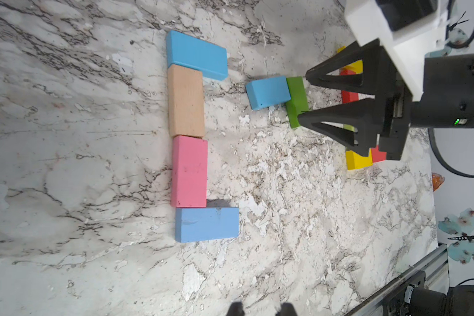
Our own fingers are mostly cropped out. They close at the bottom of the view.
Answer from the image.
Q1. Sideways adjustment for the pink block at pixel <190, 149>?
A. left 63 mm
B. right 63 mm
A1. A

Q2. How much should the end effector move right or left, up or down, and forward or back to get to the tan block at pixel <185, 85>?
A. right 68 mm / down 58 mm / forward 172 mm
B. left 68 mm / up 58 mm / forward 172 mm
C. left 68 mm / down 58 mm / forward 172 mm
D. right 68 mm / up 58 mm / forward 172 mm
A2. B

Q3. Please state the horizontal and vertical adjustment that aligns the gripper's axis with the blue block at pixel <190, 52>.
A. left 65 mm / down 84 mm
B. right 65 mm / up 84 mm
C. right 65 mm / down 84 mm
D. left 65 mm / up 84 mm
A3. D

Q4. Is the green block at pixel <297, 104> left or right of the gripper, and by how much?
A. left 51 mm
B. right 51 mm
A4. B

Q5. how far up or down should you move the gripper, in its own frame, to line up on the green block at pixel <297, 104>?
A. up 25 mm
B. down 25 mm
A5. A

